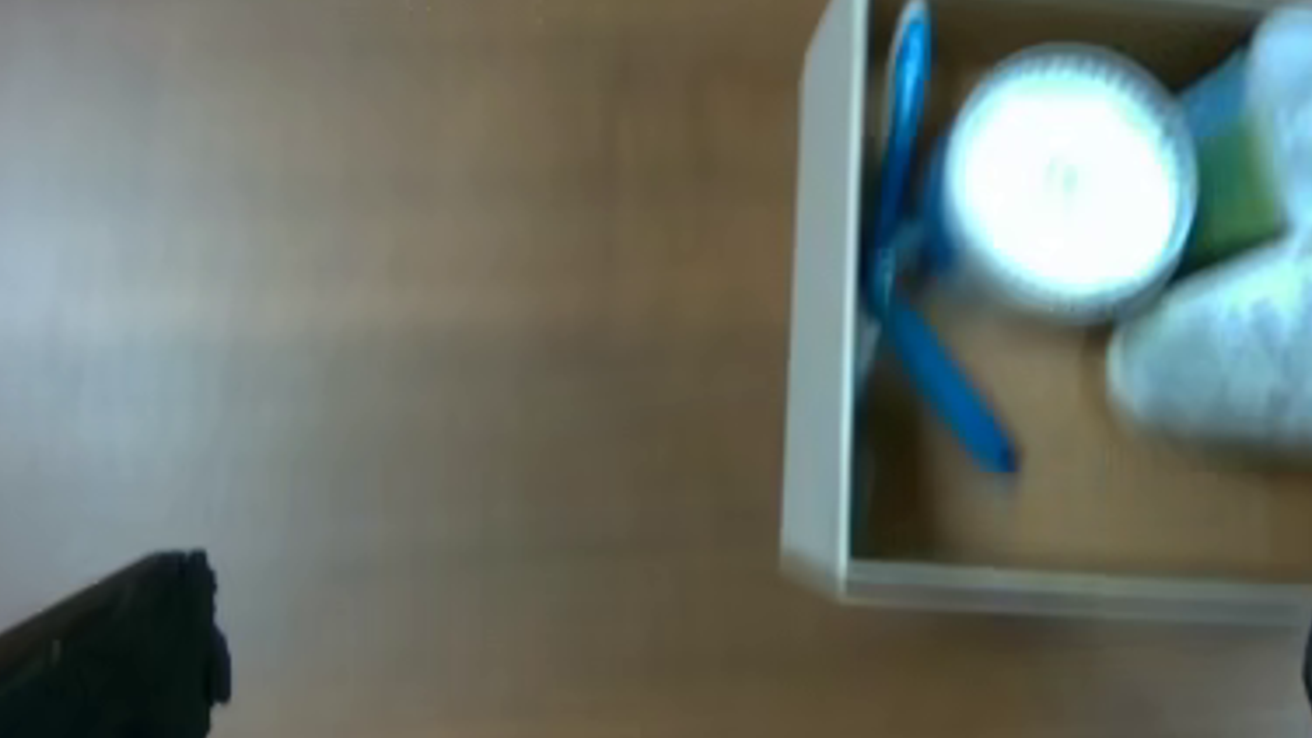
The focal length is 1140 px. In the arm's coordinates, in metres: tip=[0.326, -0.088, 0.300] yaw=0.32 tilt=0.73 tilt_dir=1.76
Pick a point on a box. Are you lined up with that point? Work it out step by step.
Box: pixel (1138, 526)
Going straight down, the gripper lands at: (661, 541)
Gap right in the image ≈ 0.173 m
Gap up in the image ≈ 0.006 m
Image right, in the arm's axes = (cos(yaw), sin(yaw)) = (cos(0.32), sin(0.32)) = (0.949, 0.315)
Image up, in the arm's axes = (-sin(yaw), cos(yaw)) = (-0.315, 0.949)
Move = gap right * image right + gap up * image up = 0.173 * (0.949, 0.315) + 0.006 * (-0.315, 0.949) = (0.162, 0.060) m
New position = tip + move = (0.326, -0.088) + (0.162, 0.060) = (0.488, -0.028) m
Length of the move = sqrt(0.162^2 + 0.060^2) = 0.173 m
Lined up (within 0.02 m)? 0.173 >= 0.02, so no
